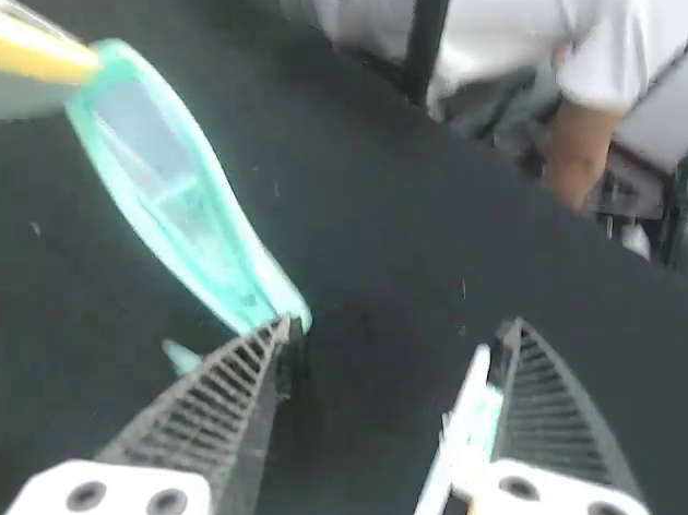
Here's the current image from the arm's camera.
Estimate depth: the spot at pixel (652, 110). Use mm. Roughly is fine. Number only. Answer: 1392
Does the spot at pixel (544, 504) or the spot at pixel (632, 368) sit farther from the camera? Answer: spot at pixel (632, 368)
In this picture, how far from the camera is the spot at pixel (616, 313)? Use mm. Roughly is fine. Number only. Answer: 427
